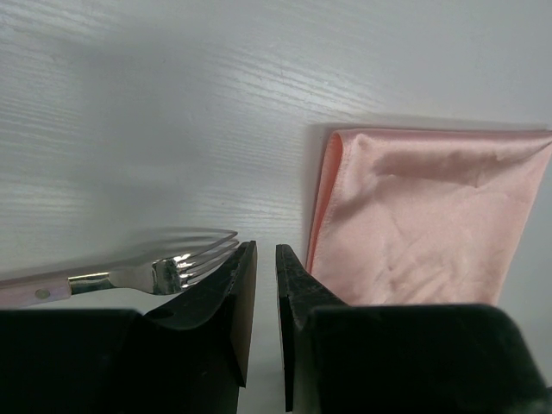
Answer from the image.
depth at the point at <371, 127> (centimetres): 23.6
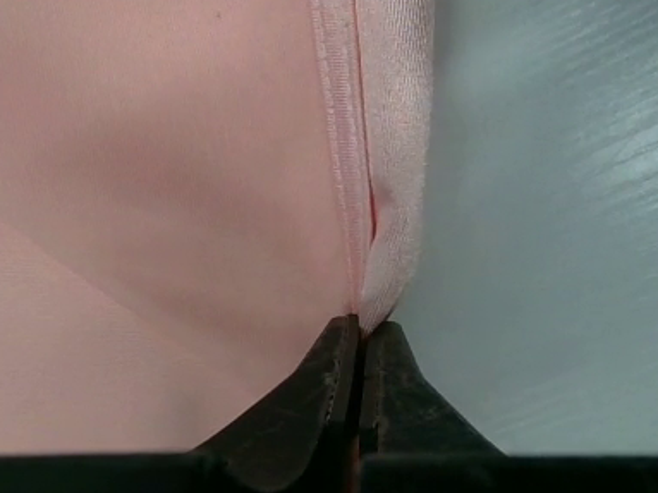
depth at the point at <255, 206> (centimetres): 15.0
